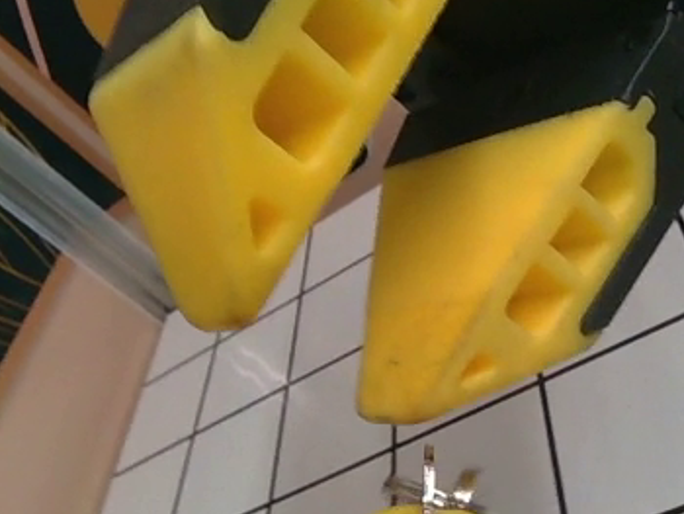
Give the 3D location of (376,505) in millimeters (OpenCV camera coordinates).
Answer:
(20, 142, 438)

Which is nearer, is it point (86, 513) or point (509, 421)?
point (509, 421)

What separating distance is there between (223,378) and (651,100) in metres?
0.57

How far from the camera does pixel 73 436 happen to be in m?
0.71

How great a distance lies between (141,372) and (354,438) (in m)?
0.36

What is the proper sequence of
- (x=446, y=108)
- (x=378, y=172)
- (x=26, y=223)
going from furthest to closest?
(x=26, y=223), (x=378, y=172), (x=446, y=108)

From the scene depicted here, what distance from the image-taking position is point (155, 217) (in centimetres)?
10.4

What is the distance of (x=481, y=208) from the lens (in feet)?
0.42

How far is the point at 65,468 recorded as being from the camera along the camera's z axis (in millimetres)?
684

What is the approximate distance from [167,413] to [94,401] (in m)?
0.10

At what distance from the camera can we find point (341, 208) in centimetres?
71.7

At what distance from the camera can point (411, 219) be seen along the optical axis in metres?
0.14

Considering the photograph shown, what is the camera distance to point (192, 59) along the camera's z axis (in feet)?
0.29

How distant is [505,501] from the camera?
37.6cm

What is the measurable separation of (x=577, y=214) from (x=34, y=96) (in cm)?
72.1

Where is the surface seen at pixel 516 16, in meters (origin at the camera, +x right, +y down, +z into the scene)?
(0.033, -0.045, 0.143)

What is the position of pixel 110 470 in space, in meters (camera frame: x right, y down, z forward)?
(-0.202, 0.187, 0.694)

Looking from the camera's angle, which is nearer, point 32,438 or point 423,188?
point 423,188

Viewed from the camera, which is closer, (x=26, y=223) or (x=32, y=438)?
(x=32, y=438)

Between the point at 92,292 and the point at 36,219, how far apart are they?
8.9 cm

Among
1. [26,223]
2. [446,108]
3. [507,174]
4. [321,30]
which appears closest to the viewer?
[321,30]

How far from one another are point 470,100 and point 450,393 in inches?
2.55

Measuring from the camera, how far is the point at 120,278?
2.748 ft
